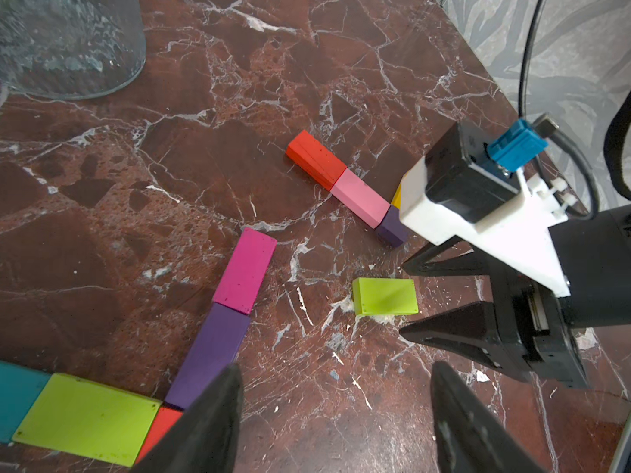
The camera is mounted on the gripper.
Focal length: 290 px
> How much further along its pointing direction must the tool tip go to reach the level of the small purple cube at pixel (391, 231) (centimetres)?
19.5 centimetres from the fingertips.
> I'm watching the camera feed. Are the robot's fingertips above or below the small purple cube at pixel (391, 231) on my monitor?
The robot's fingertips appear below the small purple cube at pixel (391, 231) in the camera image.
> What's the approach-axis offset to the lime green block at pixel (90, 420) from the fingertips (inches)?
1.3 inches ahead.
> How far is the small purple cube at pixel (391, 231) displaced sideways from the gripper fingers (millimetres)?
57 millimetres to the right to line up with the small purple cube at pixel (391, 231).
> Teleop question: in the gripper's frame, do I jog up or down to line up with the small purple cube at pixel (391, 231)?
To aim directly at the small purple cube at pixel (391, 231), the end effector must shift, in its own frame, down.
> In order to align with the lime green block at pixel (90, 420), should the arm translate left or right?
Left, as far as I can tell.
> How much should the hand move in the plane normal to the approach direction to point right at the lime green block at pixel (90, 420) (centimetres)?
The sideways and vertical offset from the gripper's axis to the lime green block at pixel (90, 420) is 13.7 centimetres to the left and 8.1 centimetres down.
